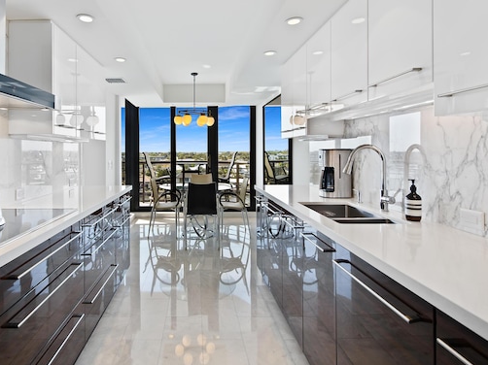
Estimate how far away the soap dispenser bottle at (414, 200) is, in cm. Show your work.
Edges: (413, 179), (413, 221)
Real size ≈ 22.3 cm
Size in the image = 221 - 179 = 42 px
Focal length ≈ 340 px
Depth = focal length * real size / size in the image = 340 * 22.3 / 42 = 180.5 cm
